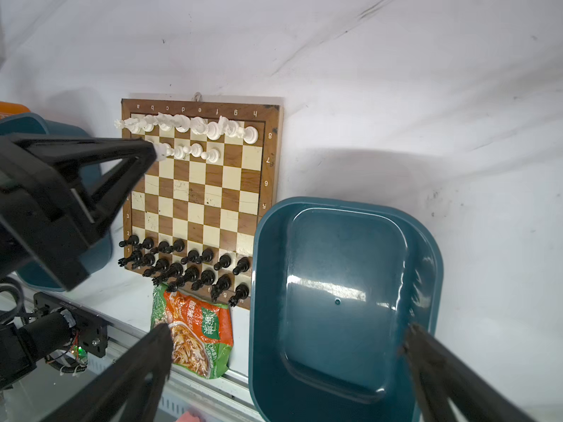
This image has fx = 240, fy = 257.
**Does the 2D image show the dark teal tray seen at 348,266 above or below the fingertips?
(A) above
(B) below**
A

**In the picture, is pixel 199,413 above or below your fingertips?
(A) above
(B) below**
B

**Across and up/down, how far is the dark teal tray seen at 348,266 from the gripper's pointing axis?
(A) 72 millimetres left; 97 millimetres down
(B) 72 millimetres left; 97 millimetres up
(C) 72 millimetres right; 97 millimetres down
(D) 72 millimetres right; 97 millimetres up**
C

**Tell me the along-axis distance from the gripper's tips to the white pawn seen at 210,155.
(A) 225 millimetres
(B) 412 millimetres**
A

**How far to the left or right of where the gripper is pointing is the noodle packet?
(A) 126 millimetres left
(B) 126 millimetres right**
A

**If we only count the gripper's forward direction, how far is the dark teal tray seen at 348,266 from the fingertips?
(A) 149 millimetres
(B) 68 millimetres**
A

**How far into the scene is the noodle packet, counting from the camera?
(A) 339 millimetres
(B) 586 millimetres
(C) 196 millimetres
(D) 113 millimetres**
A

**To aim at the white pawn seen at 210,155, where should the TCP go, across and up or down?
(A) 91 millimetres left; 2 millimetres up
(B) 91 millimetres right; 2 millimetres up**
A

